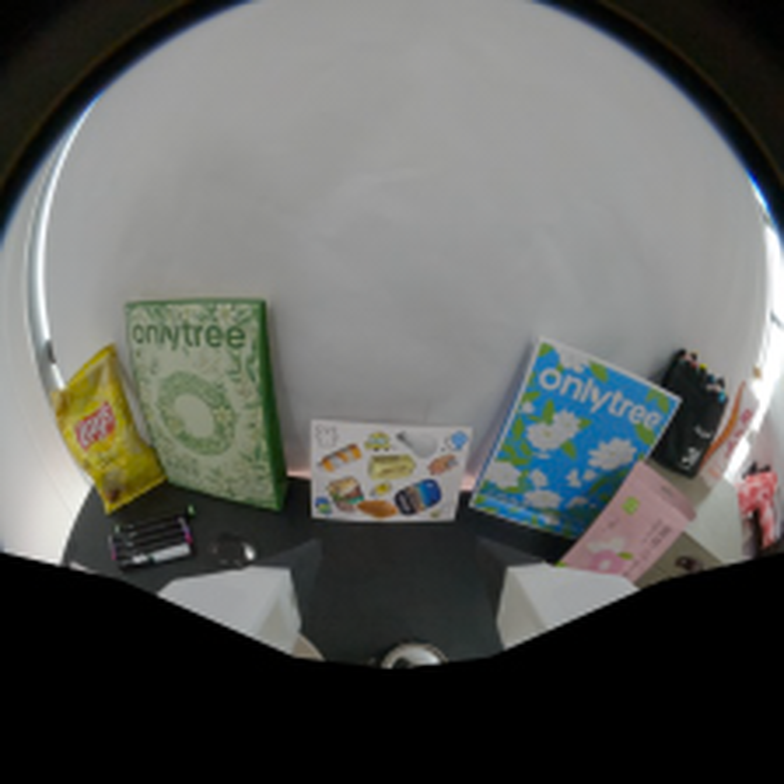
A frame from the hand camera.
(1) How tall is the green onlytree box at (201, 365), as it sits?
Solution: 0.288 m.
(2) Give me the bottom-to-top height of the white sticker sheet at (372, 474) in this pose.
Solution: 0.134 m.
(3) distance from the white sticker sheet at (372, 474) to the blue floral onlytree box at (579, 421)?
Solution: 0.268 m.
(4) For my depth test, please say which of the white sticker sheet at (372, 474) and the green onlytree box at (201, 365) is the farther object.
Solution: The white sticker sheet.
